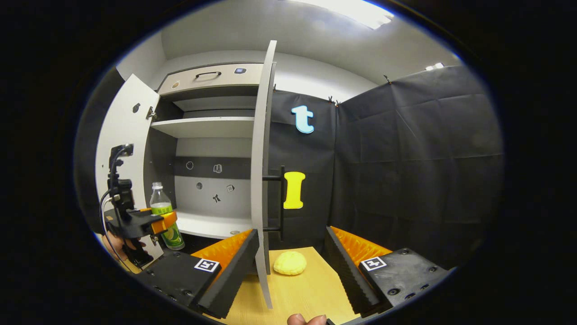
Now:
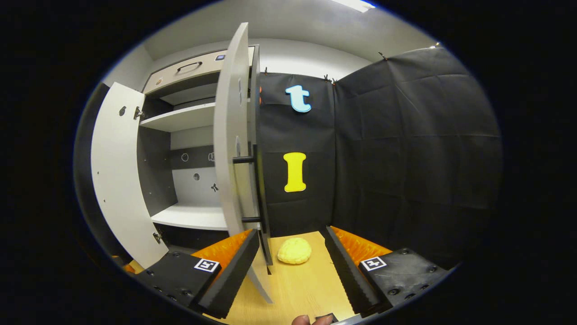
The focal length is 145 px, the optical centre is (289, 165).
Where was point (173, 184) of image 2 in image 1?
[174, 190]
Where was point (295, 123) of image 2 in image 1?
[298, 144]
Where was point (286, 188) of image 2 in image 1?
[285, 205]
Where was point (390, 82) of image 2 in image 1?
[391, 108]
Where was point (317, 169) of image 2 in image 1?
[314, 189]
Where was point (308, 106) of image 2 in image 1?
[311, 128]
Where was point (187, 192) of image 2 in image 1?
[187, 199]
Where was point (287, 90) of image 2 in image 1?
[293, 110]
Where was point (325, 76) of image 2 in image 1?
[330, 98]
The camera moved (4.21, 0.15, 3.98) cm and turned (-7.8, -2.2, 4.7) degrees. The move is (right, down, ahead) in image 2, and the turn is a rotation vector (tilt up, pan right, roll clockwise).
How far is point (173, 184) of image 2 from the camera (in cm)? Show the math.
Match in image 1: (174, 190)
Lens distortion: too large to triangulate
Estimated depth ≈ 61.2 cm
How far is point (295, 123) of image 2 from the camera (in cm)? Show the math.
Match in image 1: (298, 144)
Lens distortion: too large to triangulate
Estimated depth ≈ 108.1 cm
